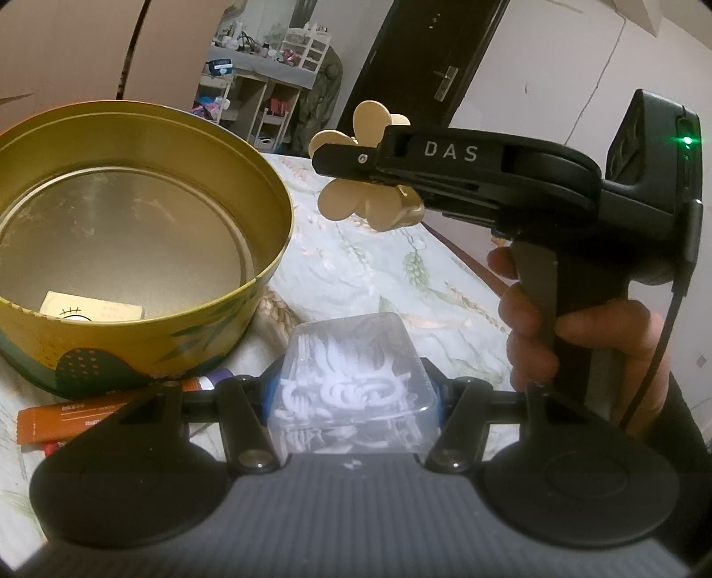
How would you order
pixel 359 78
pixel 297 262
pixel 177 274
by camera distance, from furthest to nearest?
pixel 359 78 > pixel 297 262 > pixel 177 274

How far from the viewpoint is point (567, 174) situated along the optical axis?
3.44 inches

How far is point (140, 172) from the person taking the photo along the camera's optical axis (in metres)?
0.295

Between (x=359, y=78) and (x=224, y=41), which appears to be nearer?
(x=224, y=41)

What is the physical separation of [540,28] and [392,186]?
7.011 feet

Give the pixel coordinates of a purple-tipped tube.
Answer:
(214, 380)

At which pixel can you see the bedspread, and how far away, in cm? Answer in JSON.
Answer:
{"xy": [378, 267], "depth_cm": 37.8}

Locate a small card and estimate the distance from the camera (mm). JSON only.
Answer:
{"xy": [91, 307], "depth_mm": 160}

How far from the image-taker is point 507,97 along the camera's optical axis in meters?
1.572

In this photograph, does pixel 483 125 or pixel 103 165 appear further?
pixel 483 125

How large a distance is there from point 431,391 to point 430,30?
8.337 feet

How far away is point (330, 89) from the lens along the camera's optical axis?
91.64 inches

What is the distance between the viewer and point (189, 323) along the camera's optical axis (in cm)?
14.8

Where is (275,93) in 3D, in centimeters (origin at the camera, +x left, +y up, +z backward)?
(53.6, 132.0, -200.1)

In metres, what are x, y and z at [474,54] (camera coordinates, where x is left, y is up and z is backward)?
(-0.781, 1.452, -1.631)

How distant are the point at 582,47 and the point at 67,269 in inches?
87.01

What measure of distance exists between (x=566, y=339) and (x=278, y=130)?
7.649 feet

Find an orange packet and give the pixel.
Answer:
(71, 420)

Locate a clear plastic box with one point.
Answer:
(352, 365)

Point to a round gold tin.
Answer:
(267, 249)

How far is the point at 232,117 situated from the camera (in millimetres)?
1941

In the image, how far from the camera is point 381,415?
9.1cm

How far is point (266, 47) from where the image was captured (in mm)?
1697
